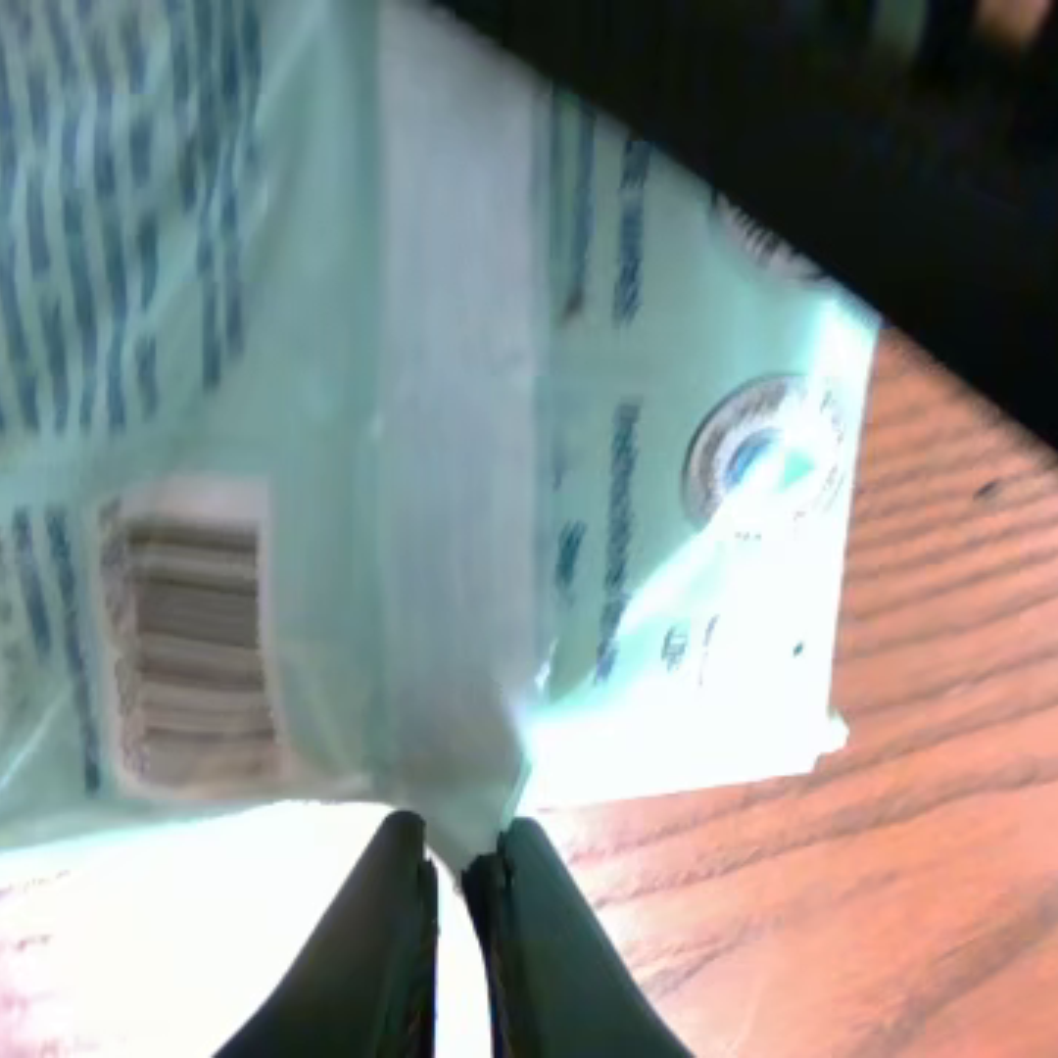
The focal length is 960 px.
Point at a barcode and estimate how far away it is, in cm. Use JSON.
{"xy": [198, 736], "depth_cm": 8.7}
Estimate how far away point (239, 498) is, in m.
0.078
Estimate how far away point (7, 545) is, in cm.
7.7
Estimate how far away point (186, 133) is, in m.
0.070
